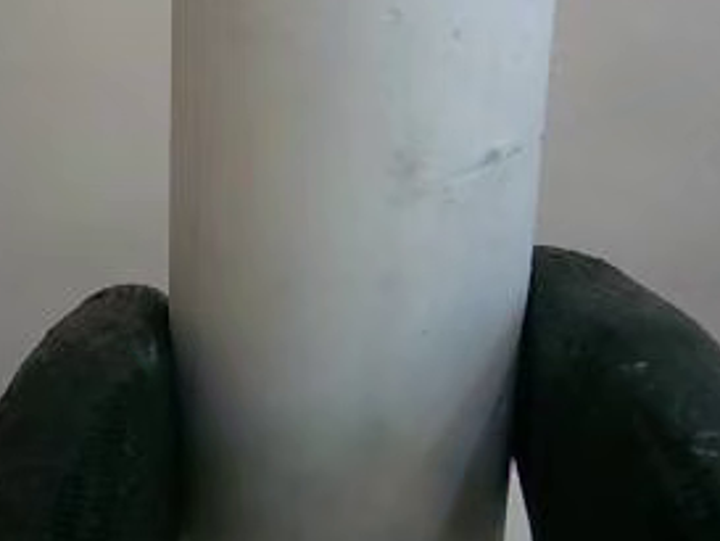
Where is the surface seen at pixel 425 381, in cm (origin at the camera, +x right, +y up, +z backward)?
(0.5, -0.8, -8.1)

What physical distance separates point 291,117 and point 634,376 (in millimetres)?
30

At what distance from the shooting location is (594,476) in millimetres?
79

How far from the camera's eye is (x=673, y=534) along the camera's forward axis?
0.225ft

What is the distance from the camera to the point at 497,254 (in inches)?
3.22

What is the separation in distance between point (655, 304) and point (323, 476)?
29 millimetres

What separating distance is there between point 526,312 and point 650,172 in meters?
0.287

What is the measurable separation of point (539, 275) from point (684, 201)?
0.286 meters

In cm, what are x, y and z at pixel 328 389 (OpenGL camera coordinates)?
(-0.2, -0.9, -8.0)

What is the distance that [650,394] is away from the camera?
74 mm

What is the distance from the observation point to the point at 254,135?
0.251ft

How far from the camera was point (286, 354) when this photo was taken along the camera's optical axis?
0.264 feet

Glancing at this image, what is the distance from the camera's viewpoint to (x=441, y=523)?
0.087m

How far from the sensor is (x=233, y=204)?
3.11 inches

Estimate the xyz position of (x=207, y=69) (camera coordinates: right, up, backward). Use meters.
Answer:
(-0.011, 0.015, -0.078)

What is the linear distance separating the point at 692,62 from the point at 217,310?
11.62 inches

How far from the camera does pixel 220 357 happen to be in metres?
0.083
